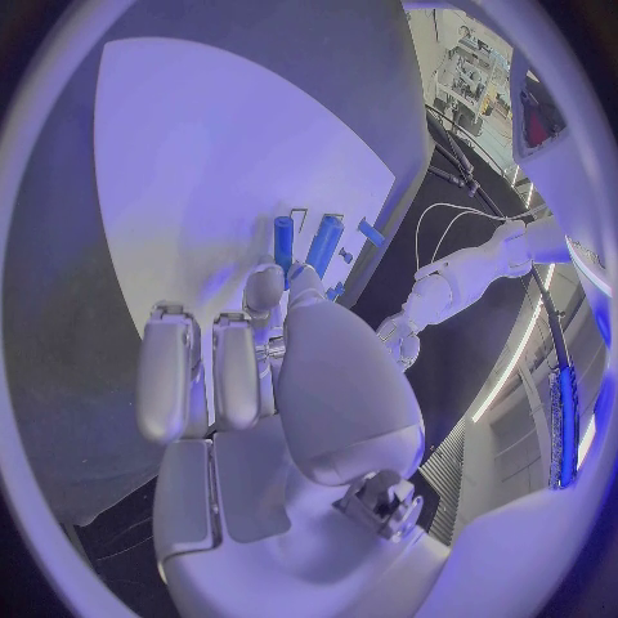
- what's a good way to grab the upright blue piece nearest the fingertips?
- pinch it gently around its sides
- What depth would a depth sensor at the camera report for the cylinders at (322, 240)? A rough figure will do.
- around 16 cm
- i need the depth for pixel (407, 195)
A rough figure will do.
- around 44 cm
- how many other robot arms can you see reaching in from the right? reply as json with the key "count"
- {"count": 1}
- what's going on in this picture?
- a pale robot hand reaches toward some blue parts on a light-coloured surface, with another robot arm off to the right.
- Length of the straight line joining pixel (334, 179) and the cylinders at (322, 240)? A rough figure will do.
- around 5 cm
